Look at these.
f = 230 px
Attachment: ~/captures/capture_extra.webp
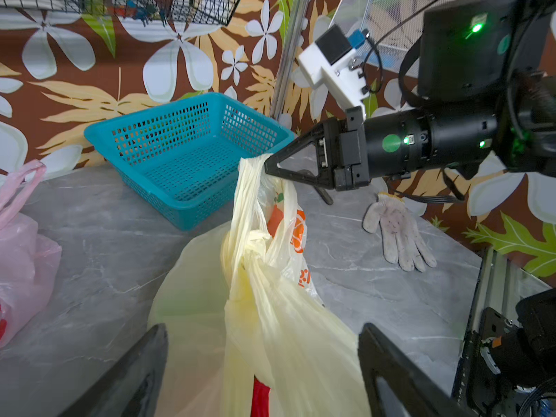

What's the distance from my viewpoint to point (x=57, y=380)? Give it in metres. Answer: Roughly 0.248 m from the viewpoint.
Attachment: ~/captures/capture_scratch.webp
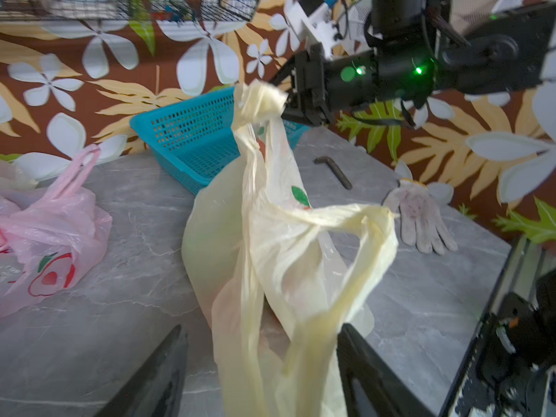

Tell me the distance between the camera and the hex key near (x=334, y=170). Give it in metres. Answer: Around 0.636 m.
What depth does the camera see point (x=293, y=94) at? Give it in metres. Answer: The camera is 0.299 m from point (x=293, y=94).
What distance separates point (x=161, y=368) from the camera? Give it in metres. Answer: Maybe 0.069 m.
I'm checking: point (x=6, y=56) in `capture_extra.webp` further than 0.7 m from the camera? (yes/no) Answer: No
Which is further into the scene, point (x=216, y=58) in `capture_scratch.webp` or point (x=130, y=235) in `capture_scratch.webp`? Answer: That would be point (x=216, y=58) in `capture_scratch.webp`.
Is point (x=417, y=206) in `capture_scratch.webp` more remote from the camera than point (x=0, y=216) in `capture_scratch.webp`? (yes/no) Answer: Yes
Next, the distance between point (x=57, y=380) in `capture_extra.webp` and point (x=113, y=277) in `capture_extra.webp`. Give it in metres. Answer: 0.122 m or so.
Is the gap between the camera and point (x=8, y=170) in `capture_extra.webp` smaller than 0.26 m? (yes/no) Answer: No
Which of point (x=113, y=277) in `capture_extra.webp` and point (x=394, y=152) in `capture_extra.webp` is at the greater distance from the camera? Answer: point (x=113, y=277) in `capture_extra.webp`
